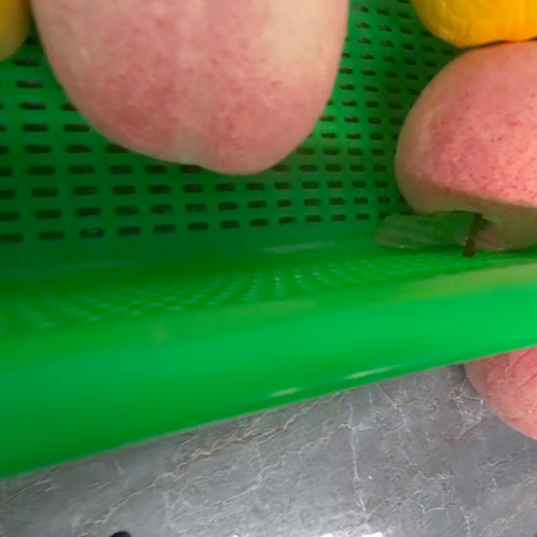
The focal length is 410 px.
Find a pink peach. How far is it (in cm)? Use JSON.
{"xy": [195, 50], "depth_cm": 9.3}
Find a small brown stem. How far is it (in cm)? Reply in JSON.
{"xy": [478, 220], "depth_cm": 15.8}
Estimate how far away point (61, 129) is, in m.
0.14
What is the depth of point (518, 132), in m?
0.14
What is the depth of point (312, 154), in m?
0.17
